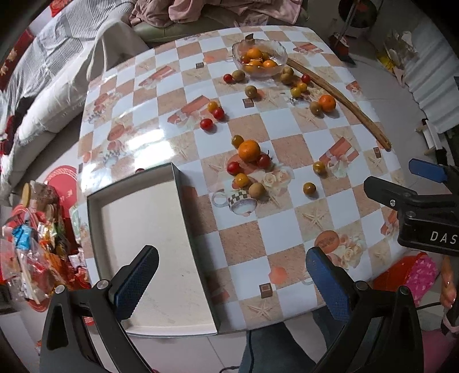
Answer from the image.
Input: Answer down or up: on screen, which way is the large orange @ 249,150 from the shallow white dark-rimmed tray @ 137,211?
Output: Up
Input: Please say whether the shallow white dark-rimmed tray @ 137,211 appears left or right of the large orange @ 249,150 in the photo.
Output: Left
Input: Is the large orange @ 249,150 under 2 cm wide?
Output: No
